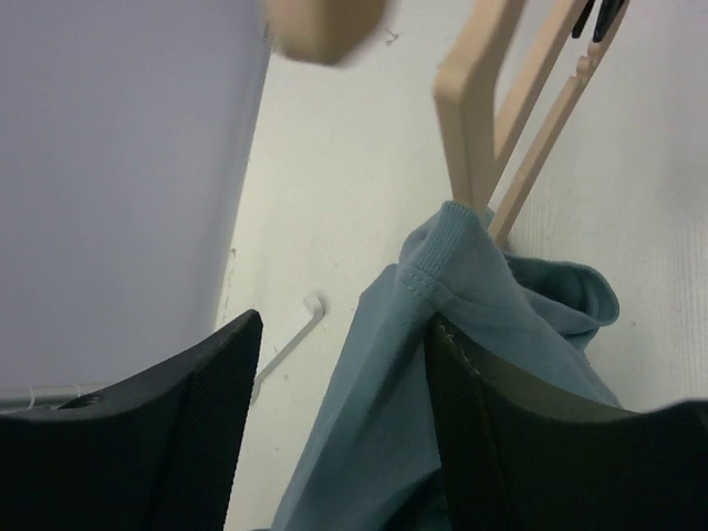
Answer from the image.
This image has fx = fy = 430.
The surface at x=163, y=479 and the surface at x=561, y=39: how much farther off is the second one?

Approx. 7.0 cm.

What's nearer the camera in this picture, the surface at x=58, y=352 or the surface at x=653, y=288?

The surface at x=653, y=288.

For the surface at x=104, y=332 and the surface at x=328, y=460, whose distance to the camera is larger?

The surface at x=104, y=332.

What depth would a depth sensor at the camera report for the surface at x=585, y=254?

Approx. 46.9 cm.

